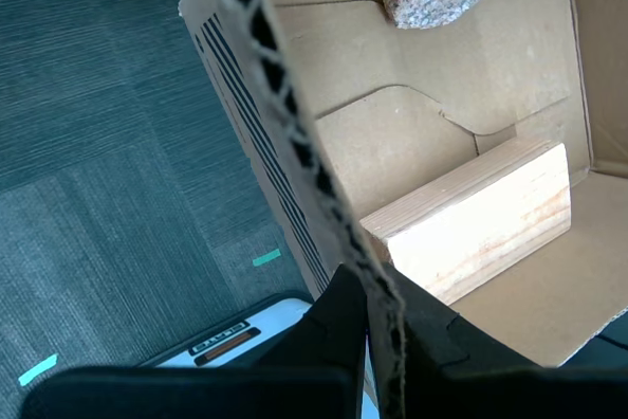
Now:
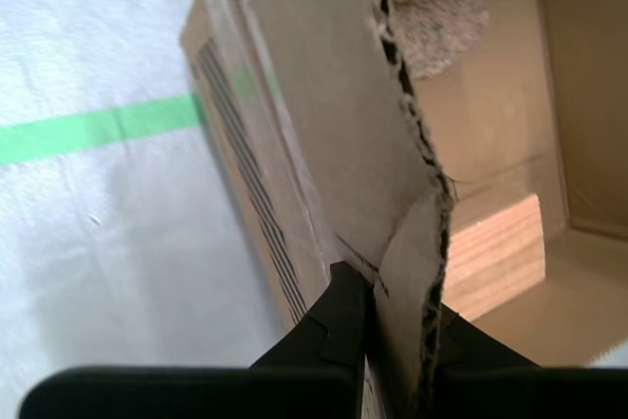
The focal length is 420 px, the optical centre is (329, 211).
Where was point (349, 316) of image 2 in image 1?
on the gripper
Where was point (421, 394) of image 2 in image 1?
on the gripper
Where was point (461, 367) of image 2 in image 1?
on the gripper
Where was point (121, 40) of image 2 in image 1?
out of view
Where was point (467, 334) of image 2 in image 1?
on the gripper
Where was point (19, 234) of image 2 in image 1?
out of view
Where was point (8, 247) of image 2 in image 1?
out of view
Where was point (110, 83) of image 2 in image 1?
out of view
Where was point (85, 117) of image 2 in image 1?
out of view
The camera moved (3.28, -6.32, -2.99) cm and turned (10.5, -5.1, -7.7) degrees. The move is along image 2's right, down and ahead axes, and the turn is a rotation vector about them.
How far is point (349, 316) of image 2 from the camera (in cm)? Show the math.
Same point in image 1: it moves with the camera, so can't triangulate
Depth by eye ≈ 7.4 cm
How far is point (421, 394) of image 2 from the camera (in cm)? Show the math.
Same point in image 1: it moves with the camera, so can't triangulate
Depth by eye ≈ 6.3 cm
